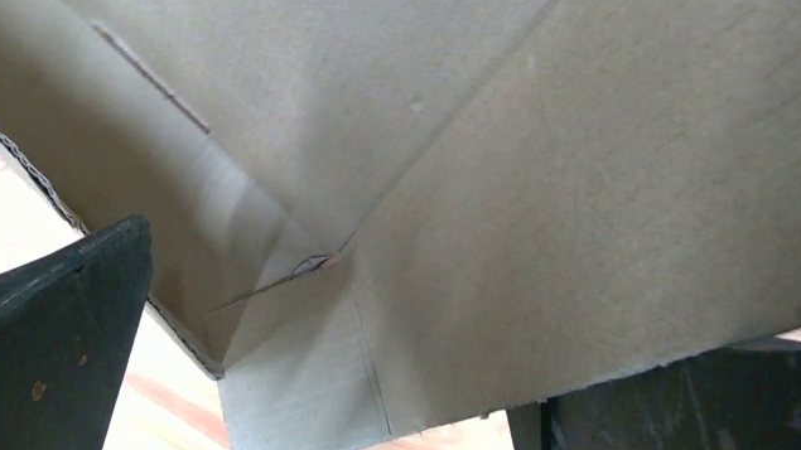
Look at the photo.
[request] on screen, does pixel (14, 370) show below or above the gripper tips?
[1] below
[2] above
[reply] 1
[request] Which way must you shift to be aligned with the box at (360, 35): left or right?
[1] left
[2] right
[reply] 2
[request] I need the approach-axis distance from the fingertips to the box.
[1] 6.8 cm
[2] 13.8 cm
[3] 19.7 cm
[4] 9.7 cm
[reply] 1
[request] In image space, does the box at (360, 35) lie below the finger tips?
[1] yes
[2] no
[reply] 2
